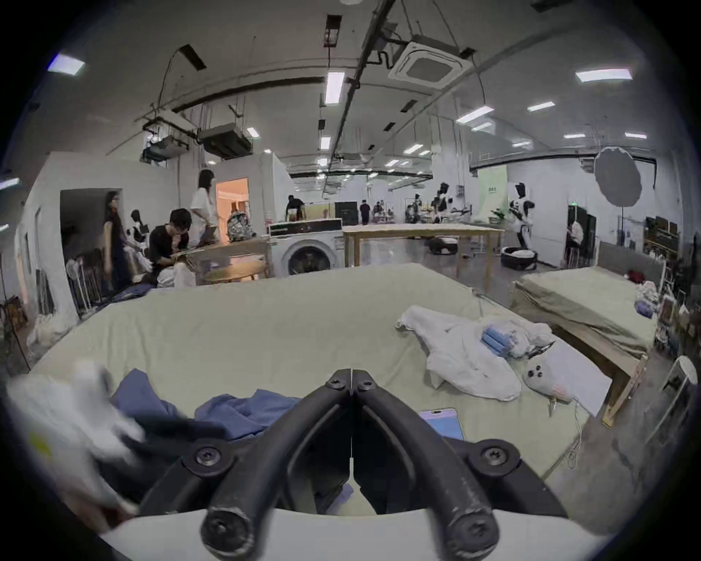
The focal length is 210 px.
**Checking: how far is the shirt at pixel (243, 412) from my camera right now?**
28.9 centimeters

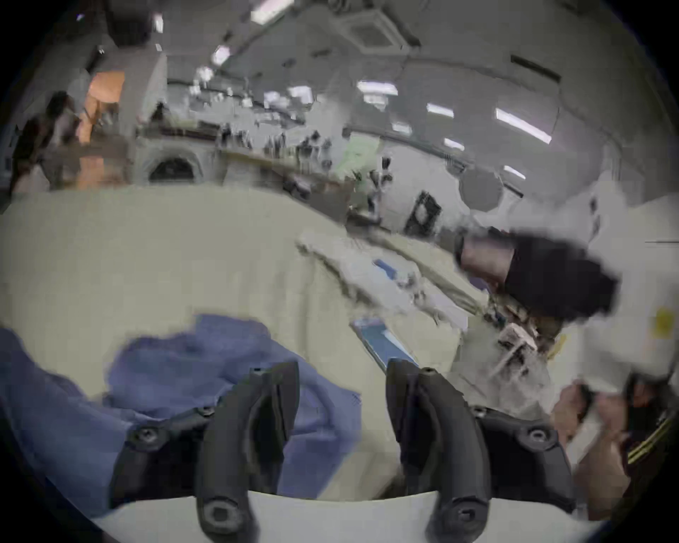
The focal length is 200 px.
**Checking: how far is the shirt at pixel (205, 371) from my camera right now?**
17.9 centimeters

